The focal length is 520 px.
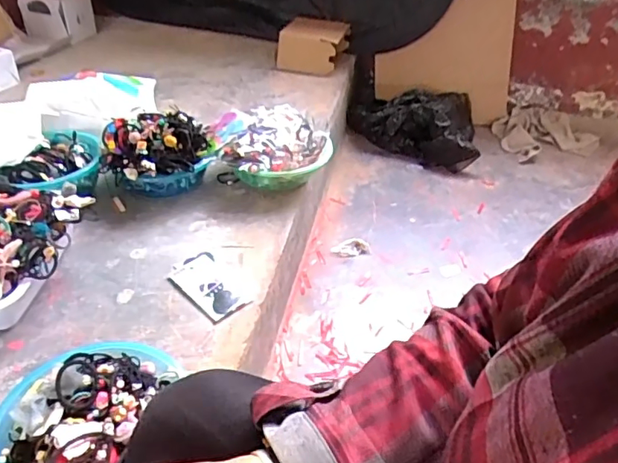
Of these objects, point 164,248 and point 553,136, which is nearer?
point 164,248

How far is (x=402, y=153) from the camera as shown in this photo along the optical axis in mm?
1600

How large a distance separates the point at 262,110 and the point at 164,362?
0.64m

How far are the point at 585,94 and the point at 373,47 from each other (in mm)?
757

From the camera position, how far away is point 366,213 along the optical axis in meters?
1.38

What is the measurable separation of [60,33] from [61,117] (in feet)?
3.16

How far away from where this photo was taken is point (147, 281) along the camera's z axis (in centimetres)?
85.5

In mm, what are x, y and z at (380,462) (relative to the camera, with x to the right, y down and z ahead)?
(42, 135, 313)

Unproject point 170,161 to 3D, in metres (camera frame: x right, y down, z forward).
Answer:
(-0.266, -0.135, 0.995)

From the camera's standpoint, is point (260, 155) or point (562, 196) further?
point (562, 196)

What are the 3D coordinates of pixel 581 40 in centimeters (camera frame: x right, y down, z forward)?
(89.4, -62.7, 174.2)

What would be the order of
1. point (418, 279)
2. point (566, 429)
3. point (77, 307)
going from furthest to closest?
point (418, 279)
point (77, 307)
point (566, 429)

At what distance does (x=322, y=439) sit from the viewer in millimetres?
310

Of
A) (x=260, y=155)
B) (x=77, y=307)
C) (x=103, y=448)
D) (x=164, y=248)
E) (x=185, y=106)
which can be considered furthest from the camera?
(x=185, y=106)

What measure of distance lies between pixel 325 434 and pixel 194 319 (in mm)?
519

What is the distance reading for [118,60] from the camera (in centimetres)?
189.3

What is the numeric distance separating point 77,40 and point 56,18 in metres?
0.15

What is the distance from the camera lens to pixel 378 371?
361 mm

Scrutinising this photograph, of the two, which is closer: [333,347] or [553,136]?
[333,347]

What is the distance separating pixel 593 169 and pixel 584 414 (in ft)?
5.28

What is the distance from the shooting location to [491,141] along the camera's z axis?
1.68 metres

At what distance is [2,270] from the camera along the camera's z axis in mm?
726

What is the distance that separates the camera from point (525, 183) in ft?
5.00
